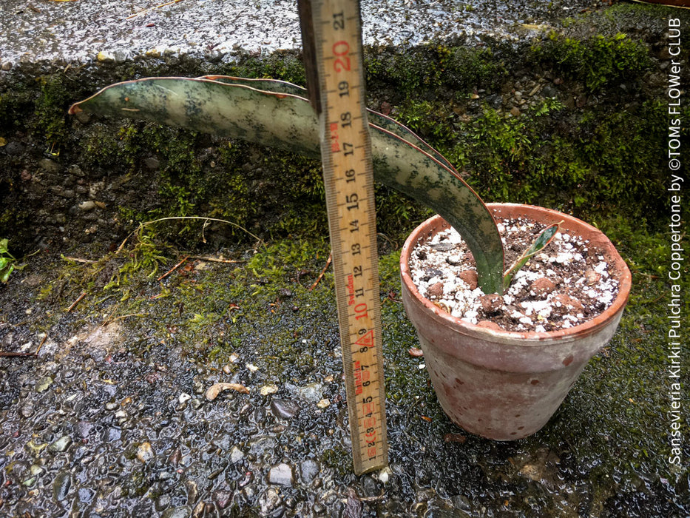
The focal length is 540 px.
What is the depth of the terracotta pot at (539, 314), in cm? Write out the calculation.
Edge pixels: (515, 203), (515, 440)
Actual size ≈ 11.8 cm
Size in the image = 440 - 203 = 237 px
Distance = focal length · actual size / size in the image = 540 · 11.8 / 237 = 26.9 cm
